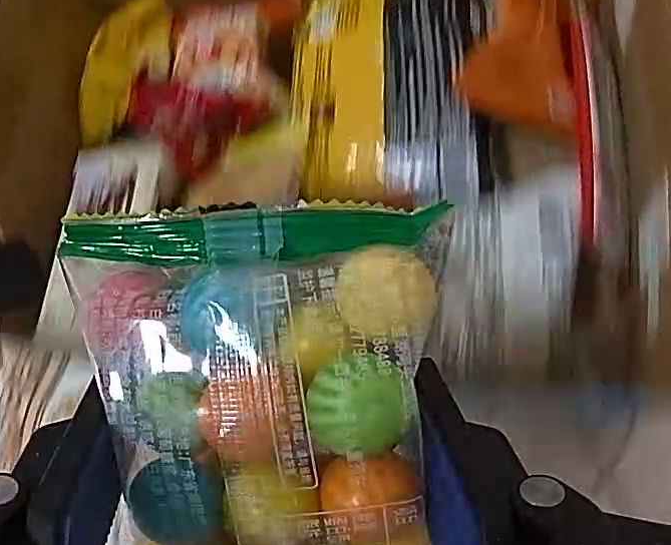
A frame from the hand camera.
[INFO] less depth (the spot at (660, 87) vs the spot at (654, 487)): spot at (660, 87)
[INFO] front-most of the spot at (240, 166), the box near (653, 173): box near (653, 173)
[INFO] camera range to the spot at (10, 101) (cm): 30.8
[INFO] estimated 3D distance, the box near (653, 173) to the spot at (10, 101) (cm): 32.5
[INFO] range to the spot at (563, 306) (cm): 22.5
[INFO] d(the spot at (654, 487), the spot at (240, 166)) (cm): 24.0
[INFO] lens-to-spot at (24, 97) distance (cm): 31.6
